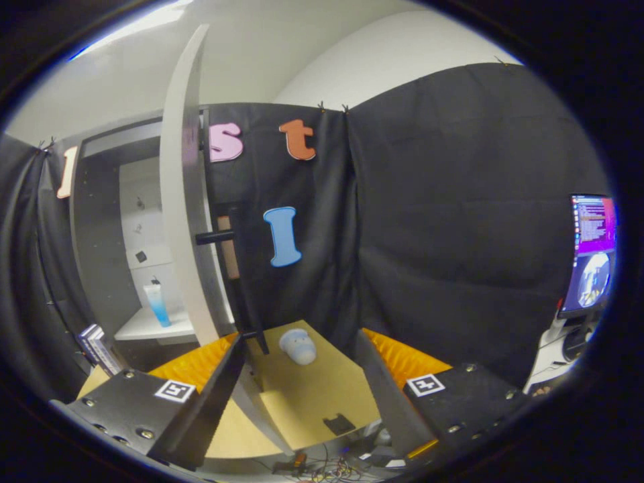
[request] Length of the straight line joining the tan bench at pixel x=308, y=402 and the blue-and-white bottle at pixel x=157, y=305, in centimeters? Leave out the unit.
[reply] 49.0
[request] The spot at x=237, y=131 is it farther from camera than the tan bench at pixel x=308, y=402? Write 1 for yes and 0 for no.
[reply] 1
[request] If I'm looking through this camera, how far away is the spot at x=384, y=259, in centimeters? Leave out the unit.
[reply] 104.4
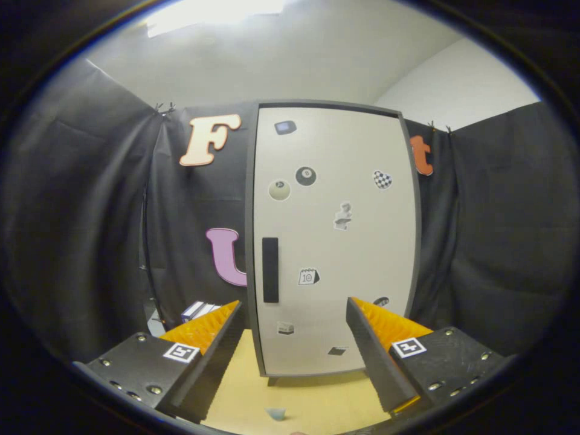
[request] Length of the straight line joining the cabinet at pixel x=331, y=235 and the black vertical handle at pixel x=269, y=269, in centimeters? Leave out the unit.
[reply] 13.8
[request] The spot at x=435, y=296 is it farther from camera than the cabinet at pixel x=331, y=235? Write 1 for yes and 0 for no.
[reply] 1
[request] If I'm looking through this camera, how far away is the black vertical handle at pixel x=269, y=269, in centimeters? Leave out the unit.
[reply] 36.0
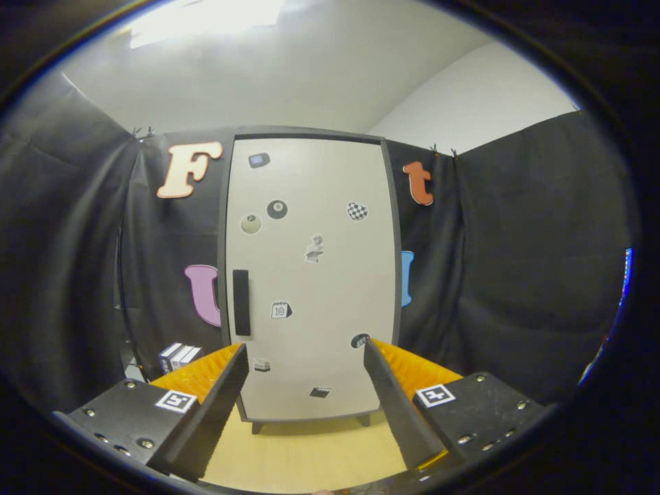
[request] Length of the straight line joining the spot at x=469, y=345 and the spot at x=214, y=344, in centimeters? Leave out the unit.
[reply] 122.3
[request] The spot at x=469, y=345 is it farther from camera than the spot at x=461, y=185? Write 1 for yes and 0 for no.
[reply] 0
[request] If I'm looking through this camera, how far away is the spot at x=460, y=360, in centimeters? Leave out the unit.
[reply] 94.0
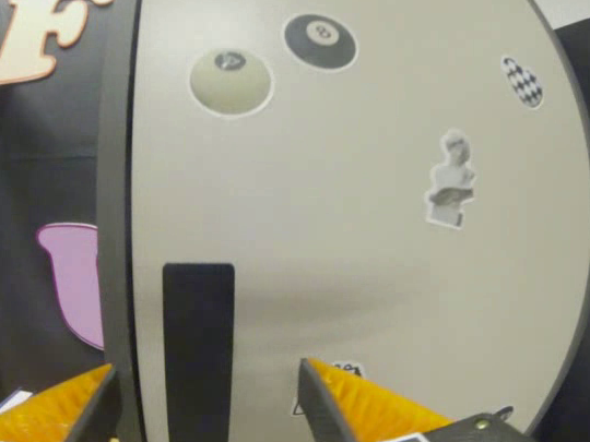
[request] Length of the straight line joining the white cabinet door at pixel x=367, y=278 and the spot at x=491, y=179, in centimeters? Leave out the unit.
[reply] 10.8
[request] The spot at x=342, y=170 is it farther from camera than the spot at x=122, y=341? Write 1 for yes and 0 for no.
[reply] 1
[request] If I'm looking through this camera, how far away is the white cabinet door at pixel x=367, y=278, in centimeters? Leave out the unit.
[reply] 17.5
